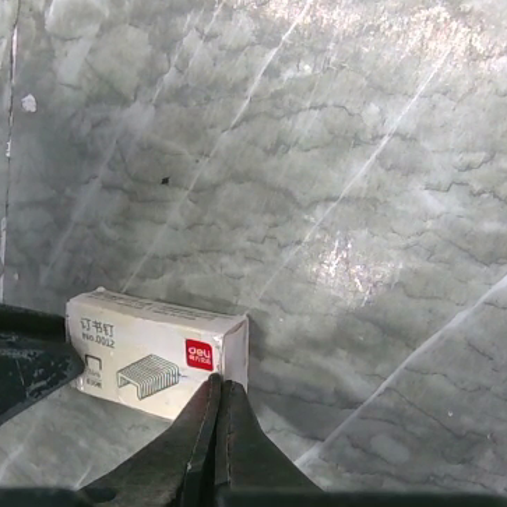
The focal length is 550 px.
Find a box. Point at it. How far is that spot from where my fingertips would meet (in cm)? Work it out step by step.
Where the fingertips would meet: pixel (222, 395), depth ≈ 14.9 cm
Box: pixel (150, 351), depth ≈ 15.5 cm
Ahead = object depth - fingertip depth = 15.5 - 14.9 = 0.6 cm
Right of the fingertips ≈ -2.0 cm
Down from the fingertips ≈ -1.2 cm
Straight-line distance = √(ahead² + right² + down²) = √(0.6² + (-2.0)² + (-1.2)²) = 2.4 cm
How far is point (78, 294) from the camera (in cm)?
18.8
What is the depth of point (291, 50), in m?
0.127
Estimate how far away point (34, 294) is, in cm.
20.0
